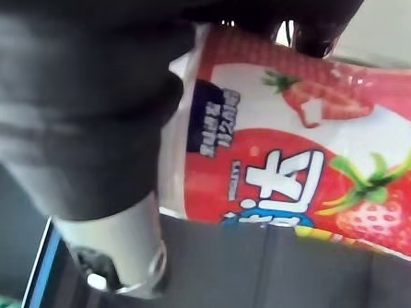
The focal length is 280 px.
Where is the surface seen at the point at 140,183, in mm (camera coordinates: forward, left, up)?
(66, 15, -7)

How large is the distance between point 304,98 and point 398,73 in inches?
1.31

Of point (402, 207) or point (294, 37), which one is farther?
point (294, 37)

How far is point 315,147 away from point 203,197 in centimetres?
3.6

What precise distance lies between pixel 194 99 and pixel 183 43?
0.066 ft

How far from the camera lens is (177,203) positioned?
0.283 ft

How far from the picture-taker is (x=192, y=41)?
62 mm

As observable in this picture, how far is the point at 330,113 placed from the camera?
80mm

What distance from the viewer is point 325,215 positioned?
8.7 cm

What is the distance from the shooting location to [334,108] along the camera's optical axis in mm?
80

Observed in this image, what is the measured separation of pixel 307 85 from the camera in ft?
0.27

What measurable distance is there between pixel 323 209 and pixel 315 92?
0.116 feet

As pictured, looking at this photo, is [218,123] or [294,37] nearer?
[218,123]

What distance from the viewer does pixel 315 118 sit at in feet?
0.26

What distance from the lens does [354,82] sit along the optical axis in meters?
0.08

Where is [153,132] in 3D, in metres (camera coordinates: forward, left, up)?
(0.060, 0.011, 0.005)
